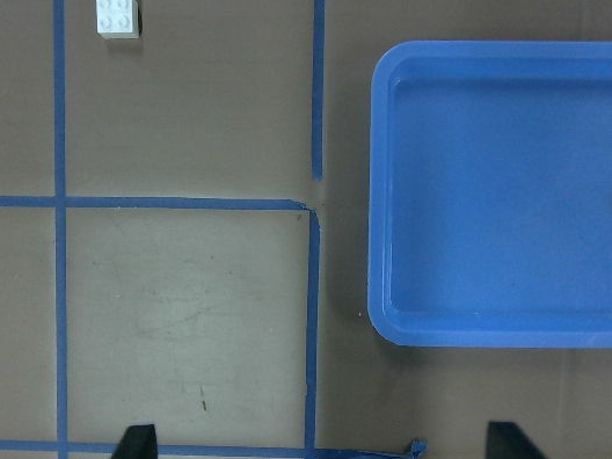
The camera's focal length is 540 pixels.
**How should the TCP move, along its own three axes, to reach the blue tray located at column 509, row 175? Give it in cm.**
Right 19.4cm, then up 7.5cm, then forward 34.7cm.

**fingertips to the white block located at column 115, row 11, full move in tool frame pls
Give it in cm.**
Left 16.4cm, then up 22.1cm, then forward 34.5cm.

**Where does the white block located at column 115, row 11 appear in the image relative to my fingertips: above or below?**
Above.

